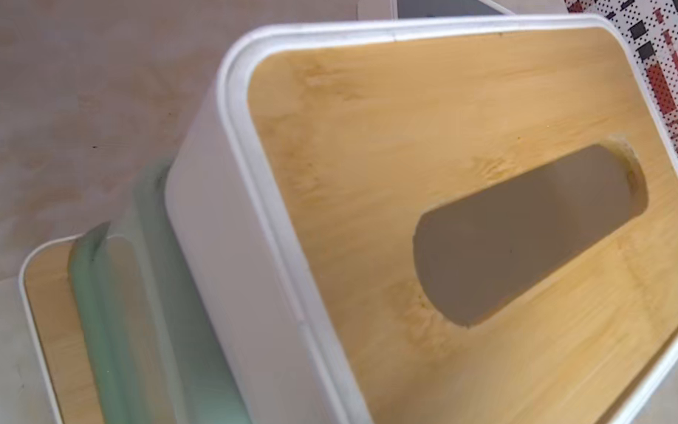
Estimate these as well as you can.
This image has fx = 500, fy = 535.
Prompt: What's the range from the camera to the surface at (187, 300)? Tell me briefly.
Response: About 5.9 in from the camera.

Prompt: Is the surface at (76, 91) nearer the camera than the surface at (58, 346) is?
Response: No.

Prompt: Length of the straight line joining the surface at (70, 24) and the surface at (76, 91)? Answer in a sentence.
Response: My estimate is 1.7 in.

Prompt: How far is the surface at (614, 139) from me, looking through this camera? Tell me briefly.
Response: 6.5 in.

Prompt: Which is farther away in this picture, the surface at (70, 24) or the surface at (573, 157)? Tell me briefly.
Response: The surface at (70, 24), I'd say.

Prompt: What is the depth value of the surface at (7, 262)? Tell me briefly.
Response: Close to 12.3 in.

